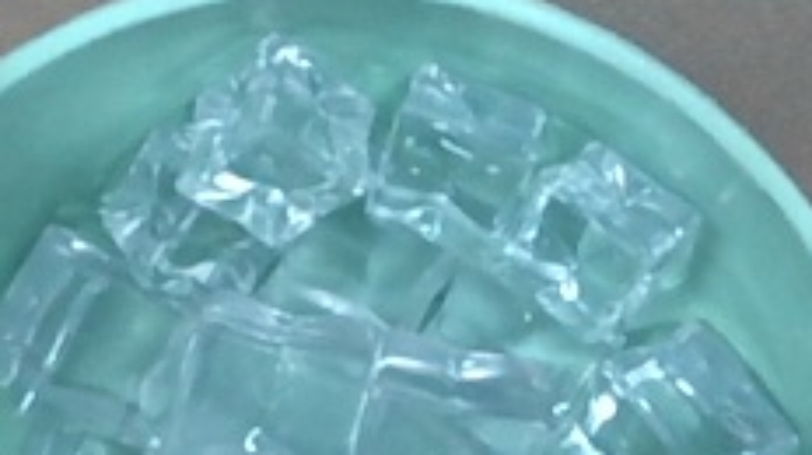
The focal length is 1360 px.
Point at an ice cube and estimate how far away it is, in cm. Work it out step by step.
Pixel: (600, 239)
Endpoints: (525, 188), (661, 292)
Size in pixels = sqrt((661 - 525)**2 + (292 - 188)**2) = 171 px
Actual size ~ 2.2 cm
Depth = focal length * actual size / size in pixels = 1360 * 2.2 / 171 = 17.5 cm
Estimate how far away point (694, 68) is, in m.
0.200
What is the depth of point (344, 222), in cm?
17.9
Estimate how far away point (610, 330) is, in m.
0.178
